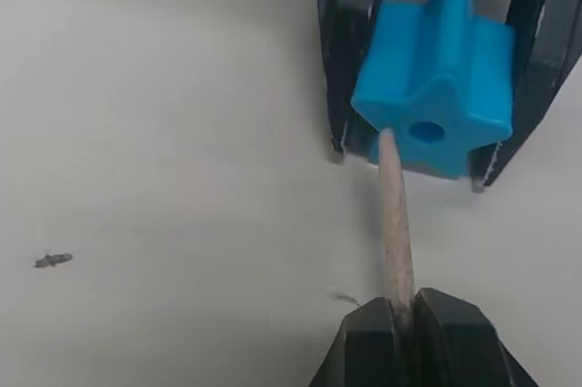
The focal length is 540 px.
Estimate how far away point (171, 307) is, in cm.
11.4
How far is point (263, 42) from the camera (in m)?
0.14
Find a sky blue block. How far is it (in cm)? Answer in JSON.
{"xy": [439, 79], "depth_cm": 10.1}
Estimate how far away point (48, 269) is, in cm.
11.7
